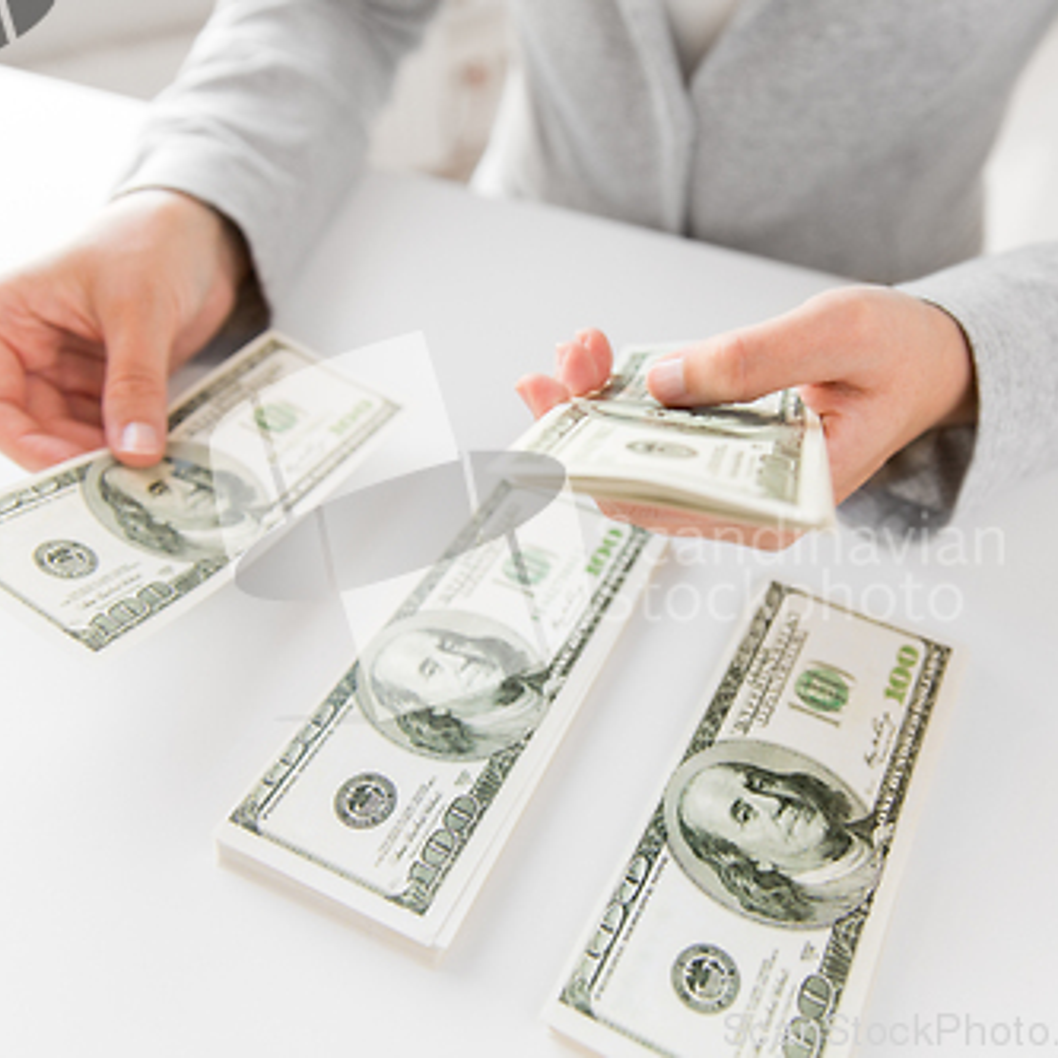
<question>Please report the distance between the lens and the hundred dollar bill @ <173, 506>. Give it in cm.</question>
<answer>around 30.5 centimeters</answer>
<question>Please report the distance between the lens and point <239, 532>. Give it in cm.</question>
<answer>around 30.2 centimeters</answer>
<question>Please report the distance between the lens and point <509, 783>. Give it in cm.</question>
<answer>around 25.1 centimeters</answer>
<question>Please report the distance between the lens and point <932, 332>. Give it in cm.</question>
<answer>around 27.8 centimeters</answer>
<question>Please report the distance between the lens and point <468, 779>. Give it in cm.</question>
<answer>around 25.1 centimeters</answer>
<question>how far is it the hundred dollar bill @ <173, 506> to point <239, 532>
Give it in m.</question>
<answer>around 0.021 meters</answer>
